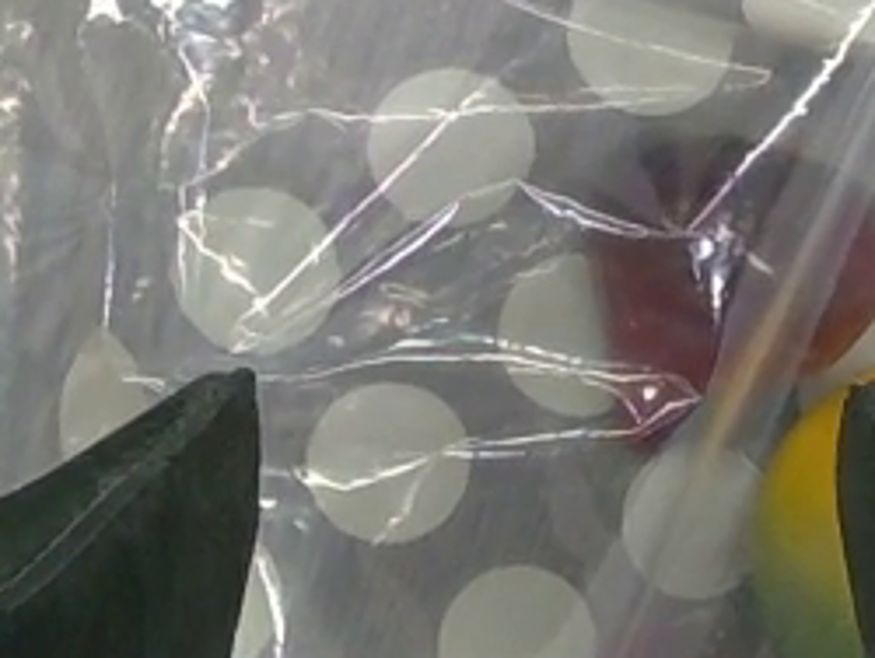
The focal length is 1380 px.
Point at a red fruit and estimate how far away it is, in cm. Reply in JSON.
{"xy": [677, 243], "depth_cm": 25.6}
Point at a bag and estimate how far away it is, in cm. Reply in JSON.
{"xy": [530, 1], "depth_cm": 25.0}
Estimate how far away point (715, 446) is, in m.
0.259
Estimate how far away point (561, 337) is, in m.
0.253
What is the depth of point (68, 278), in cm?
23.8
